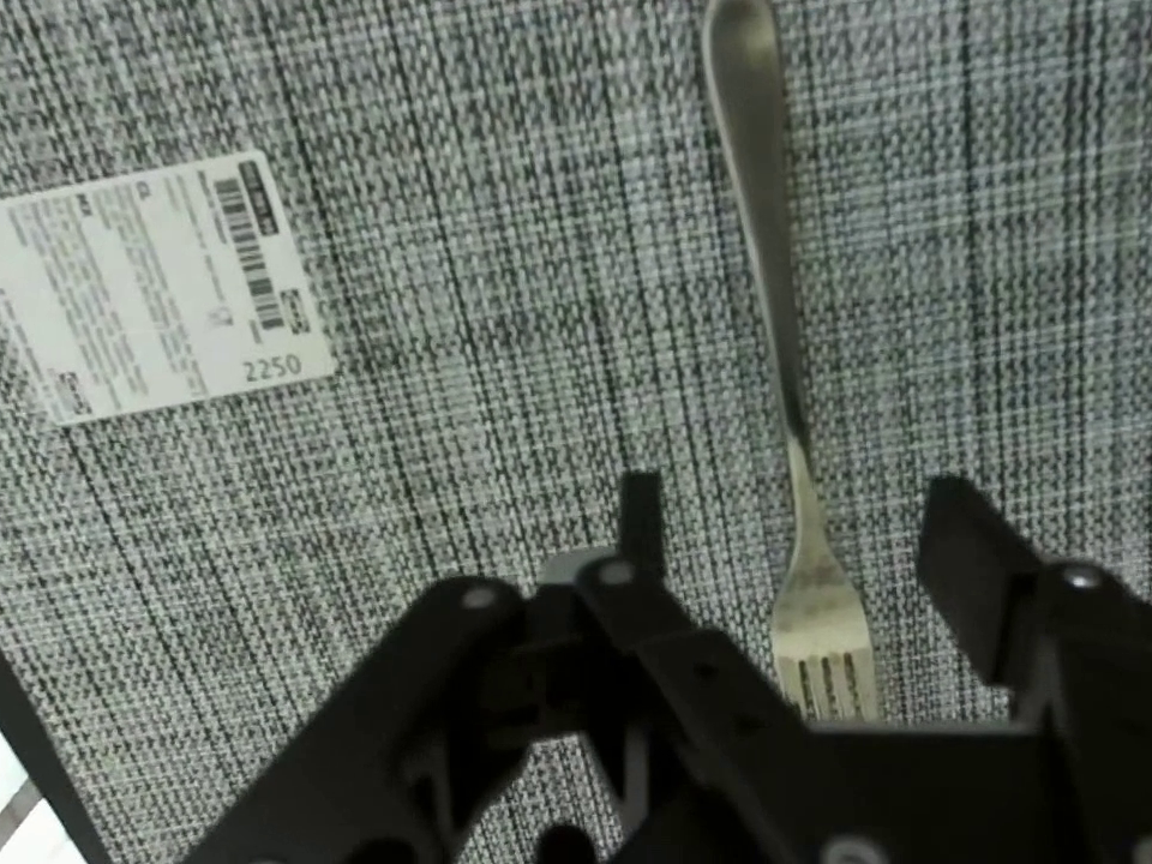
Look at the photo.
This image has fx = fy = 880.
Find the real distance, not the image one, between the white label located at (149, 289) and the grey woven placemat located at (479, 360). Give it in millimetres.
64 mm
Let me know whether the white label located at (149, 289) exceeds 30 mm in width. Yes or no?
yes
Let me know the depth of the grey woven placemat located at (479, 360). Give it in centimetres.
17.5 cm
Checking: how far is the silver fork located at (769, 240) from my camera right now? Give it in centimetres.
16.7 cm
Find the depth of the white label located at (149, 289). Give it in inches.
6.6 in
